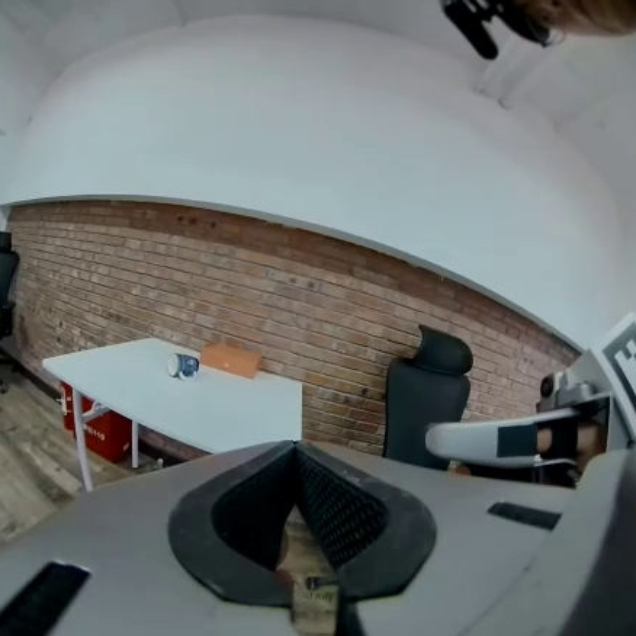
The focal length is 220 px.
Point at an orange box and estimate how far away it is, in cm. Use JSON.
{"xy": [228, 359], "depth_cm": 86.4}
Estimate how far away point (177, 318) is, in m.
1.005
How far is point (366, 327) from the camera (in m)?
0.955
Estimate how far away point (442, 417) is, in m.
0.764
